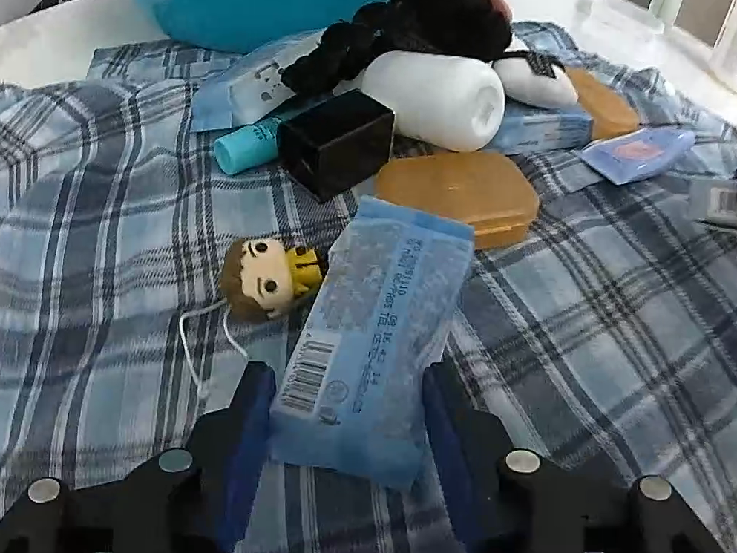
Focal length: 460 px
In a camera frame with z pointing forward, is the z-offset from the blue tissue pack @ [346, 410] to the black plush toy @ [437, 11] positive or negative? Answer: positive
Would a depth camera at this viewpoint give the black plush toy @ [437, 11] a greater depth reading than the blue tissue pack @ [346, 410]? Answer: yes
If this photo were rotated 180 degrees, which would then sit nearer the bottom edge, the blue tissue pack @ [346, 410] or the black plush toy @ [437, 11]? Answer: the black plush toy
